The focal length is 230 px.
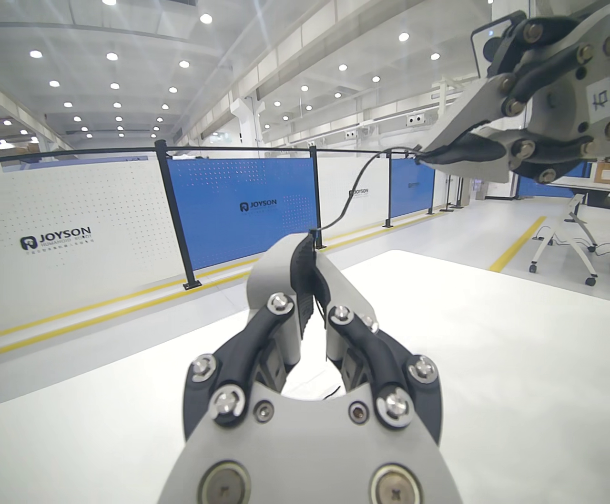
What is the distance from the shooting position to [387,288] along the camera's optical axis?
0.54 m

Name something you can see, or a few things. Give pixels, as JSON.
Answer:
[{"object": "zip tie", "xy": [349, 202]}]

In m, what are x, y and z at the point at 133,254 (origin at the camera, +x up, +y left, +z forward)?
(-0.019, 1.442, 1.790)

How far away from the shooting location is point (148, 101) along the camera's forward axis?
5.07m

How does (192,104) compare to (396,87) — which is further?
(192,104)

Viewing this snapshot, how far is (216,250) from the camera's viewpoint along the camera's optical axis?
6.924 feet

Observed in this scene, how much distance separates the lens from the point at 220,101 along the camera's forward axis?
563.8 centimetres

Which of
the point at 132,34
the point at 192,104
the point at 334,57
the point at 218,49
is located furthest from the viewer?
the point at 192,104

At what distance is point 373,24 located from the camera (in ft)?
13.05

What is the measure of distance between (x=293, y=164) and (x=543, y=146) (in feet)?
7.92

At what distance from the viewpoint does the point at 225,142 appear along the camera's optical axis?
616.0cm

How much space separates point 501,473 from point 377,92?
6.34m

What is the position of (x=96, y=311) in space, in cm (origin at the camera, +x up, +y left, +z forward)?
(-48.2, 174.3, 174.6)

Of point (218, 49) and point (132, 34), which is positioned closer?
point (132, 34)

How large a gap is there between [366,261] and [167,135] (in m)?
7.73

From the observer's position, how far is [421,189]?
12.509 ft

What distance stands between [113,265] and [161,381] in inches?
77.27

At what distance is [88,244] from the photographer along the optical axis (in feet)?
5.32
